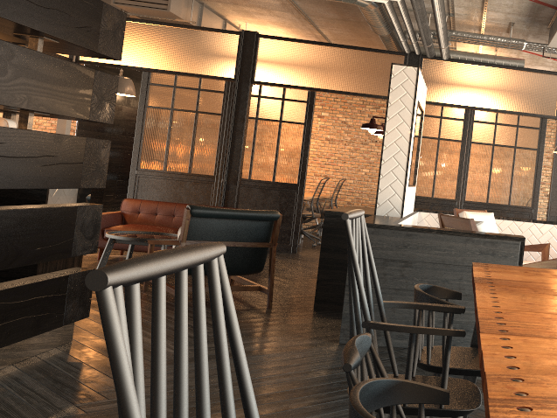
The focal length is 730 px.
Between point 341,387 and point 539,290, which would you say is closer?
point 539,290

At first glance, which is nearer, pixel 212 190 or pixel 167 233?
pixel 167 233

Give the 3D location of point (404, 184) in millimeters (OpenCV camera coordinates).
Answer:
(991, -200, 6207)

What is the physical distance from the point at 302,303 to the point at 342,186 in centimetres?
768

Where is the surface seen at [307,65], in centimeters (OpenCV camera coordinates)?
(32, -176, 945)

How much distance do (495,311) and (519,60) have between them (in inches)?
321

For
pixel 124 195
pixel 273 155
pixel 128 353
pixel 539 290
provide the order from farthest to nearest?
pixel 124 195
pixel 273 155
pixel 539 290
pixel 128 353

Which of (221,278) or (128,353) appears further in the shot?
(221,278)

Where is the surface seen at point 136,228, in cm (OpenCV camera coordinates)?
(-135, 19, 871)

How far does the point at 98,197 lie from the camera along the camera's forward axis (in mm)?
16332

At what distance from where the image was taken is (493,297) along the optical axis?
2322 millimetres

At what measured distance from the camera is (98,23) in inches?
186

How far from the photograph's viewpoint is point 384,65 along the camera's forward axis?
30.3 ft

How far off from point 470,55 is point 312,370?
20.9ft

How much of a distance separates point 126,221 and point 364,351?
738 cm

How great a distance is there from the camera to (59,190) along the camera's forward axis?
4.74m

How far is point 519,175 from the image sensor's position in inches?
389

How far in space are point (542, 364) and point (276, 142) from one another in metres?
9.28

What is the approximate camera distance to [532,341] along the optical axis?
1.67 metres

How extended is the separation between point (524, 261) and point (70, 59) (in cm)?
592

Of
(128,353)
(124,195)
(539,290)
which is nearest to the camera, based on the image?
(128,353)

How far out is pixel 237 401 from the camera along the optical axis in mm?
3892

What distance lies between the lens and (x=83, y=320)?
5725 mm
